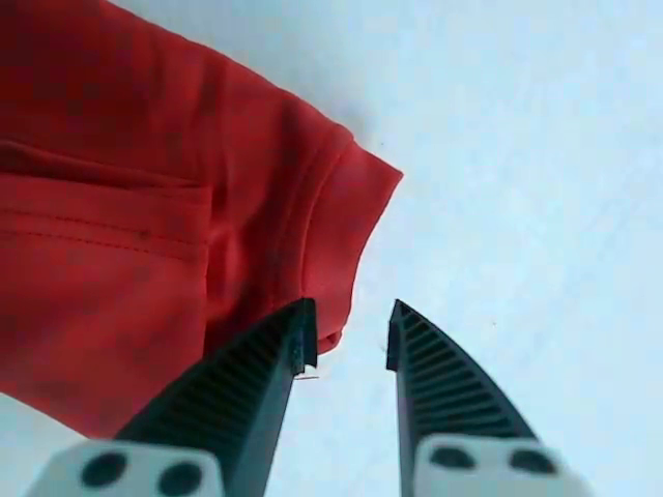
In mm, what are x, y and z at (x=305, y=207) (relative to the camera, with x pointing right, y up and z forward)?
(-11, 13, 142)

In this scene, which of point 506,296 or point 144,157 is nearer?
point 144,157

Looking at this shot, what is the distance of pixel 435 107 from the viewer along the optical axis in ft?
0.48

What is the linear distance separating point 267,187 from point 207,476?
89 mm

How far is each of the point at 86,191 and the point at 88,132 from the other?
0.02 metres

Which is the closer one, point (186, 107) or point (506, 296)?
point (186, 107)

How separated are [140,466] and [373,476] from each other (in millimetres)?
136

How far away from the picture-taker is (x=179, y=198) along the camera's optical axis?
0.457 feet

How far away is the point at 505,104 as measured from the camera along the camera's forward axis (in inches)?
5.80

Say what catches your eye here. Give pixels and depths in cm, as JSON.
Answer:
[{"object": "red shirt", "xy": [124, 207], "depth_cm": 13.8}]

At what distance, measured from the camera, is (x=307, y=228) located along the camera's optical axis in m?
0.14

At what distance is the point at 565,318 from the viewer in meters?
0.17

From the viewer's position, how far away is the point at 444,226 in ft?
0.52

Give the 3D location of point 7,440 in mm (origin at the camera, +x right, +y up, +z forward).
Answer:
(-121, -70, 168)

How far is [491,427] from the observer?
0.08 meters

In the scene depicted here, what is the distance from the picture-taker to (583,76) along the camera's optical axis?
0.482 ft
